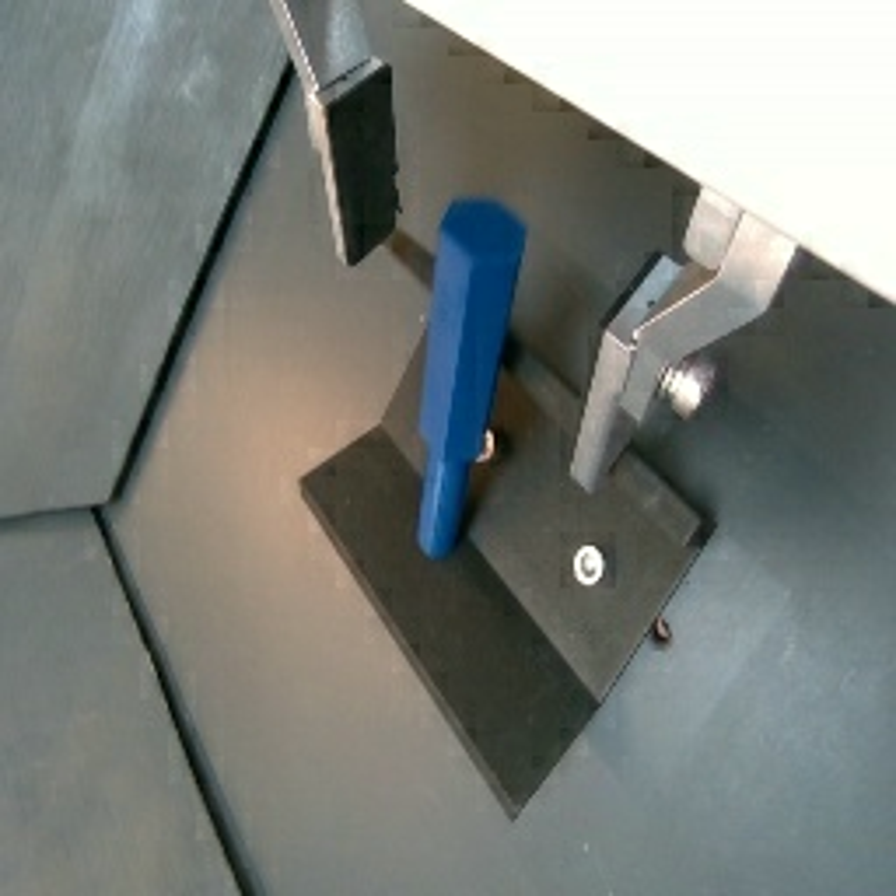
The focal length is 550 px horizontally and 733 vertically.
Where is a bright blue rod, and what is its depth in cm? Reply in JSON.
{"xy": [456, 376], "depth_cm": 14.5}
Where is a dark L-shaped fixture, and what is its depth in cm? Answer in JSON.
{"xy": [526, 607], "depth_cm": 19.4}
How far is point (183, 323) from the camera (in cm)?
32.6
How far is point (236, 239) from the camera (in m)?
0.31
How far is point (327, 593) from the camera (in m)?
0.25
